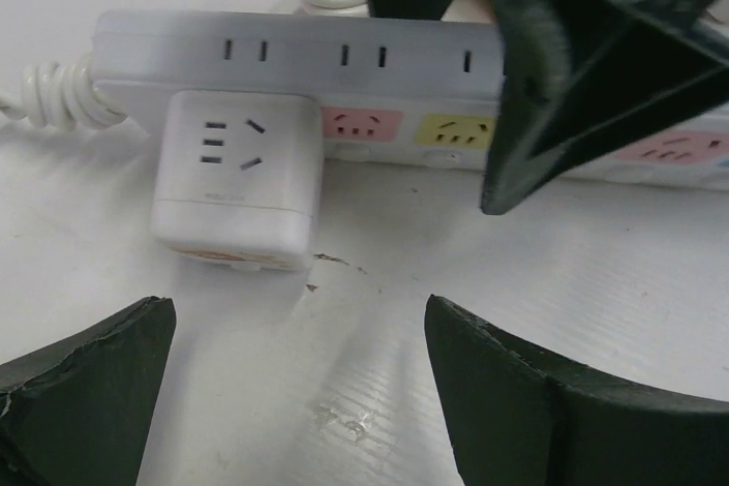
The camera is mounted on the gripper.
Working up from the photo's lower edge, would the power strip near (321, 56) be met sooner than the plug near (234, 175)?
No.
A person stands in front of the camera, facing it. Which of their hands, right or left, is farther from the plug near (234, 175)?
Left.
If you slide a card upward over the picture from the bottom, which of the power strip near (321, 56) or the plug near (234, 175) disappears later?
The power strip.
